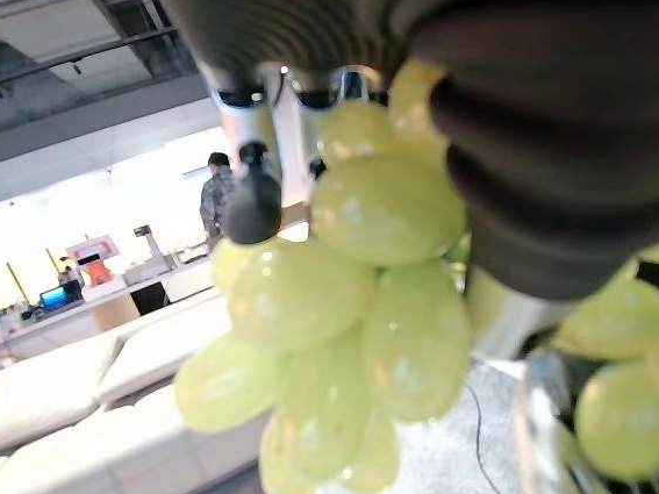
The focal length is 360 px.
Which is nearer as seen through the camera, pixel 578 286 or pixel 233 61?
pixel 578 286

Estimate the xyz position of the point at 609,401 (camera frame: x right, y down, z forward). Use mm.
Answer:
(68, 38, 83)

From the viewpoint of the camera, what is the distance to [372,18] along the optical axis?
6.4 cm

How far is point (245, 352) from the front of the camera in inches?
3.77

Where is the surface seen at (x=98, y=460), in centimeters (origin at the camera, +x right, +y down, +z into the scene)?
(-74.1, 69.0, 120.4)

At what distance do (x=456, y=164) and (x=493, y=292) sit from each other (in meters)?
0.027

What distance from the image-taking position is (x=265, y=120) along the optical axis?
10.8cm

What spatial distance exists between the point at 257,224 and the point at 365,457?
0.072 m

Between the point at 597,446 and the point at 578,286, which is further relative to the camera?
the point at 597,446

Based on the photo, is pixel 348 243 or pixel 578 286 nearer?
pixel 578 286

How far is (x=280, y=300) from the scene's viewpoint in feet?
0.271

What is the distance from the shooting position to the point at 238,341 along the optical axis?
0.314 feet

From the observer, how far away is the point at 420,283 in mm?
83

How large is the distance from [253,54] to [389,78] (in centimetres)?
3.2

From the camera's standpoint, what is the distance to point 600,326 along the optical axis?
0.089 meters

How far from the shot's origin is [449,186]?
0.273 feet

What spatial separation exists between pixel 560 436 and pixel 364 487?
57 mm

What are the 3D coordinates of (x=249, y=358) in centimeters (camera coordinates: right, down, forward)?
(-2.1, 2.9, 9.5)

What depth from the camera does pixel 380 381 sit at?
0.259ft

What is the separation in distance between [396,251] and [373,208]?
0.037 feet

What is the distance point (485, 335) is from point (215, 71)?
0.088 metres
